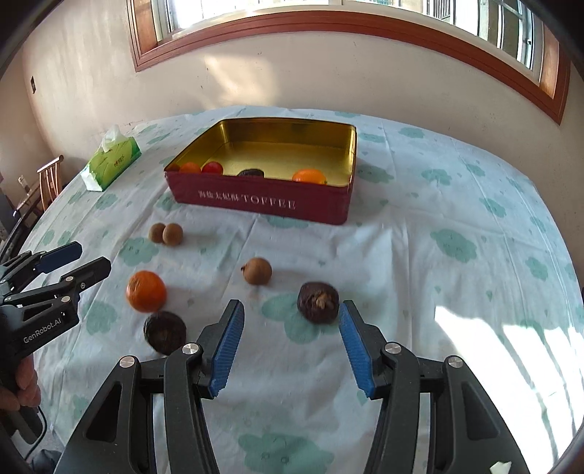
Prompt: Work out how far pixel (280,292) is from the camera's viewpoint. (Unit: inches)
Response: about 7.7 in

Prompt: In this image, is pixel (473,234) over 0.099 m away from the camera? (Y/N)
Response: Y

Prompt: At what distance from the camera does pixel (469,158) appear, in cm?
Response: about 35.0 cm

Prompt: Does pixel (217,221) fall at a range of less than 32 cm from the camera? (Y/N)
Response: Y

